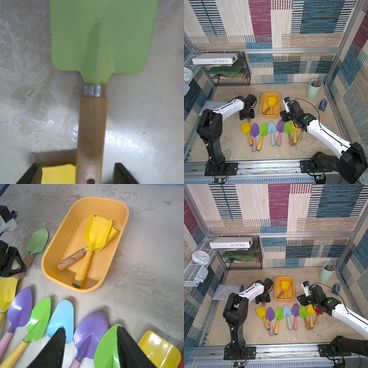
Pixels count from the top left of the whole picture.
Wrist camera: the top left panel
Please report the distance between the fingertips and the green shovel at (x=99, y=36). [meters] 0.099 meters
